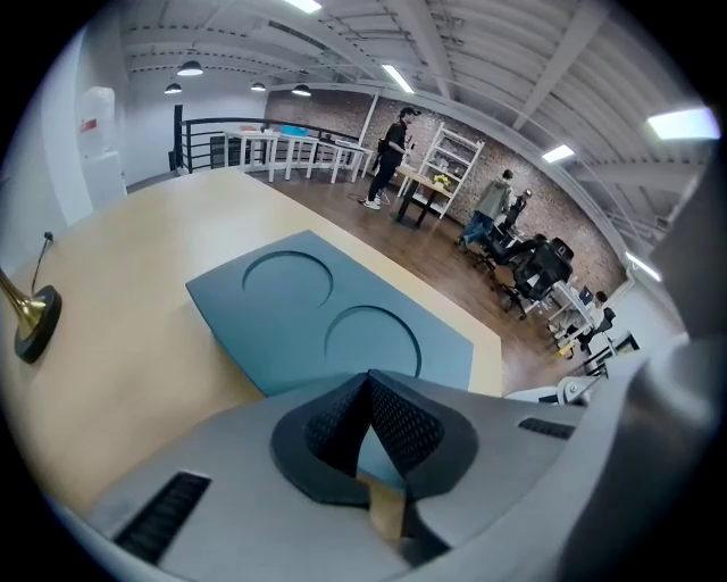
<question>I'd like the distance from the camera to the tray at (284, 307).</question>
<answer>Roughly 4.9 inches from the viewpoint.</answer>
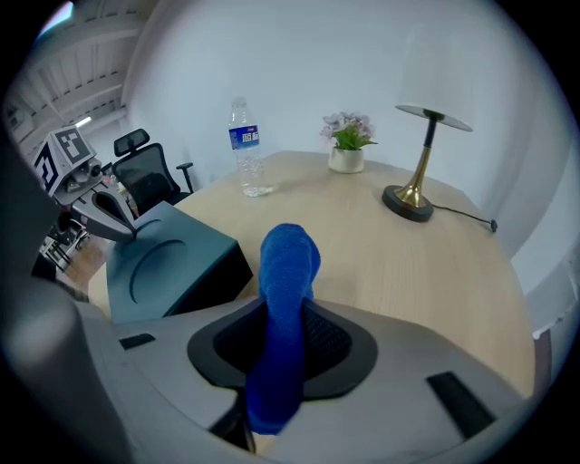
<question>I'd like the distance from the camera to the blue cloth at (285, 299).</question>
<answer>Roughly 3.6 inches from the viewpoint.</answer>
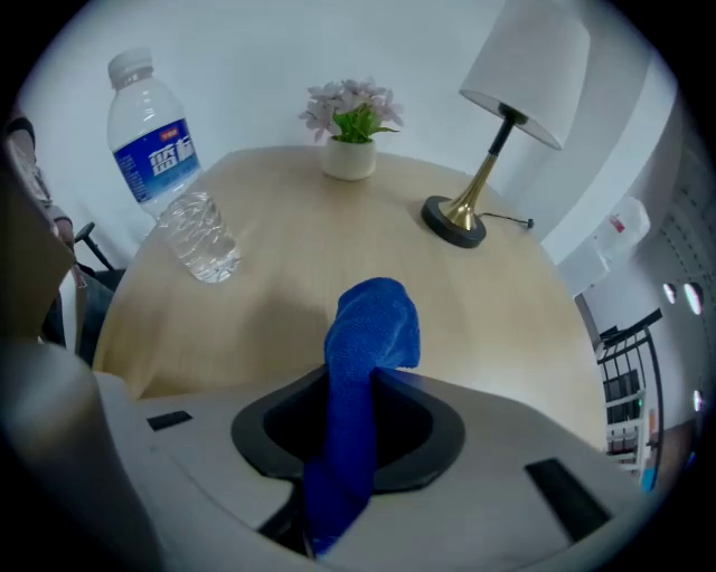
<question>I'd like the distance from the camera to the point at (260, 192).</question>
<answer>Roughly 10.9 inches from the viewpoint.</answer>
